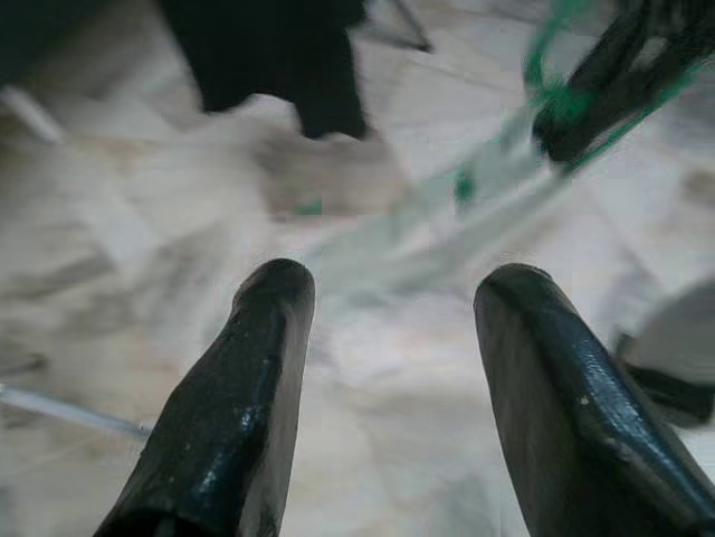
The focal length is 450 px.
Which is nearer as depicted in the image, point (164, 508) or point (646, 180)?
point (164, 508)

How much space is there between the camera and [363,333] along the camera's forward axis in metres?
0.832

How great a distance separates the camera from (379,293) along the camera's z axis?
0.857 meters

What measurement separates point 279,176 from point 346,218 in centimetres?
19.4

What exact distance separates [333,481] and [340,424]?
3.58 inches

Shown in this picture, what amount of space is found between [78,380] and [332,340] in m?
0.500

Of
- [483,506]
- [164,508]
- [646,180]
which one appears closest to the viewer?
[164,508]

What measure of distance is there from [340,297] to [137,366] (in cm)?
40.8

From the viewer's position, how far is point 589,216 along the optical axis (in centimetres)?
87.9

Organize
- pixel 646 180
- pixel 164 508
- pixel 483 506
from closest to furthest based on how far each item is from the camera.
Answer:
pixel 164 508
pixel 483 506
pixel 646 180

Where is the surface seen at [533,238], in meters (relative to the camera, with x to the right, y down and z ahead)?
(0.341, -0.063, 0.869)

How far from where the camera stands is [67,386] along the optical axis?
0.859 m

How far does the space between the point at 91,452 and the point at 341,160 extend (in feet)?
2.482

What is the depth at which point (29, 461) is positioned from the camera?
0.834m

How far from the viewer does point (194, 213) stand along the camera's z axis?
3.217ft

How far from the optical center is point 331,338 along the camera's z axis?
0.834 metres

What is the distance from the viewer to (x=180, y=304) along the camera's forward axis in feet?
2.916

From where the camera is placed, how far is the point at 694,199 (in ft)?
2.867

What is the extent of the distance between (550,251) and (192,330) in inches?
27.76

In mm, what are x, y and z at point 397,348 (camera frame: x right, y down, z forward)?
(71, 140, 816)

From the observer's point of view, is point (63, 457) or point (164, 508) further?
point (63, 457)

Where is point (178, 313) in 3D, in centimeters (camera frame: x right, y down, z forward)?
(-35.5, 8.4, 88.3)

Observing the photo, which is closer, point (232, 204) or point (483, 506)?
point (483, 506)
